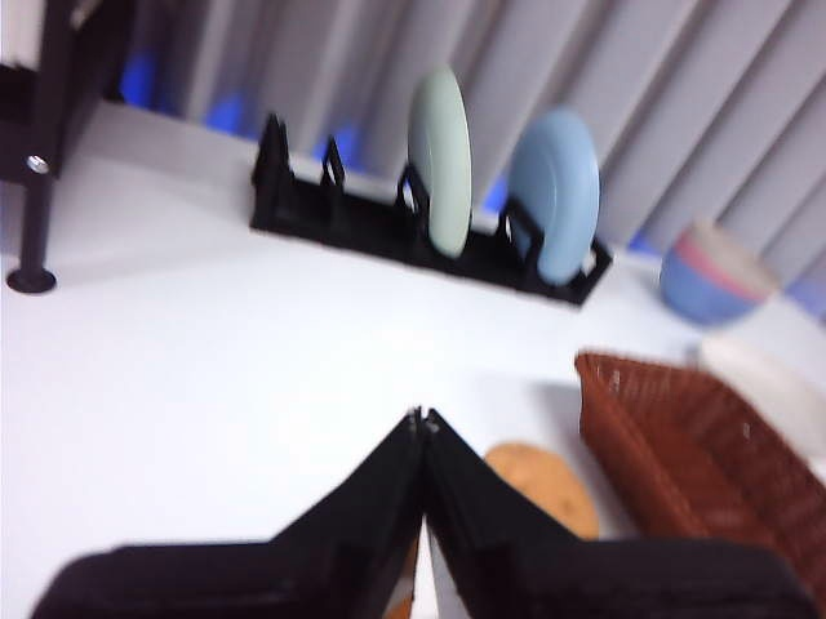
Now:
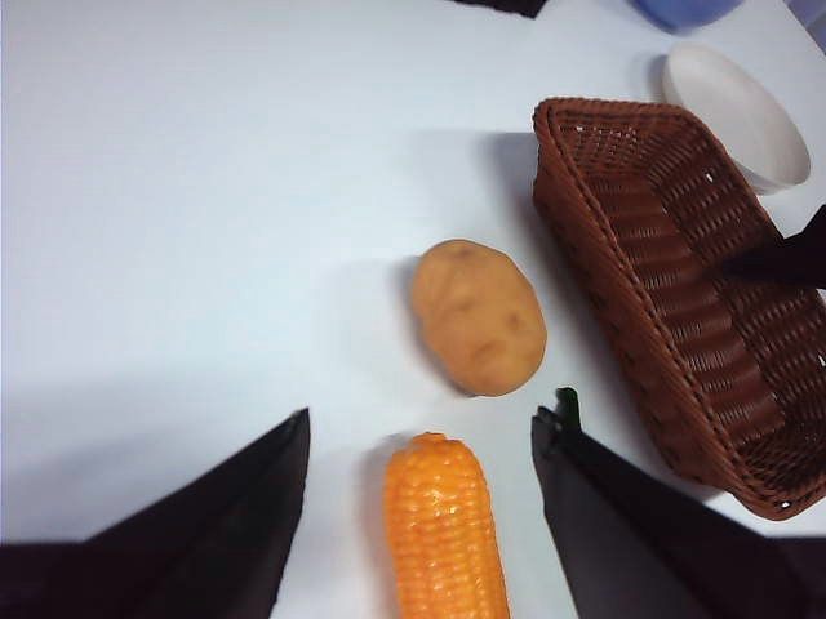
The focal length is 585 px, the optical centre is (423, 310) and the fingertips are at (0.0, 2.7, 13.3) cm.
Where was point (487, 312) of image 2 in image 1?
[543, 494]
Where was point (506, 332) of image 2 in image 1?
[561, 512]
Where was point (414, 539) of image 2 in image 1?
out of view
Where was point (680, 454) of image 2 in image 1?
out of view
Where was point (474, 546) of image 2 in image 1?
out of view
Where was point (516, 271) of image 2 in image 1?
[567, 469]
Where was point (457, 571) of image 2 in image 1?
out of view
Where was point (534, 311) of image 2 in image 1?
[585, 503]
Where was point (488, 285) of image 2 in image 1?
[543, 472]
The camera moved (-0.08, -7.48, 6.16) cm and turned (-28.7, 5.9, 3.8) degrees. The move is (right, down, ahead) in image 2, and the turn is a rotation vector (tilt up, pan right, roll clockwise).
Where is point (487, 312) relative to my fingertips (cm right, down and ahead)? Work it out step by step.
Same point in image 1: (543, 494)
Lens distortion: small
With the camera's turn undone = (543, 494) rotated by (28.7, -5.9, -3.8) degrees = (480, 187)
Disparity in y = 187 - 312 = -125 px
Pixels from centre = 187 - 310 = -123 px
Depth = (focal length · move down - pixels from centre · move ahead) / disparity = (585 · (-7.48) - (-123) · 6.16) / (-125) = (-4375.8 - (-757.68)) / (-125) = -3618.12 / (-125) = 28.9 cm
Right of the camera = (x - centre x) · depth / focal length = (487 - 423) · 28.9 / 585 = 3.2 cm
Down from the camera = (y - centre y) · depth / focal length = (312 - 310) · 28.9 / 585 = 0.1 cm
Offset = (right, down, depth) - fingertips = (3.2, 0.1, 28.9) - (0.0, 2.7, 13.3) = (3.2, -2.6, 15.6) cm
Would closing now pinch that exact spot? no
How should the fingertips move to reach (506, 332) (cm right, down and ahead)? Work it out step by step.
Same point in image 1: (561, 512)
Lens distortion: small
With the camera's turn undone = (561, 512) rotated by (28.7, -5.9, -3.8) degrees = (496, 203)
Disparity in y = 203 - 332 = -129 px
Pixels from centre = 203 - 310 = -107 px
Depth = (focal length · move down - pixels from centre · move ahead) / disparity = (585 · (-7.48) - (-107) · 6.16) / (-129) = (-4375.8 - (-659.12)) / (-129) = -3716.68 / (-129) = 28.8 cm
Right of the camera = (x - centre x) · depth / focal length = (506 - 423) · 28.8 / 585 = 4.1 cm
Down from the camera = (y - centre y) · depth / focal length = (332 - 310) · 28.8 / 585 = 1.1 cm
Offset = (right, down, depth) - fingertips = (4.1, 1.1, 28.8) - (0.0, 2.7, 13.3) = (4.1, -1.6, 15.5) cm
Would closing now pinch that exact spot? no
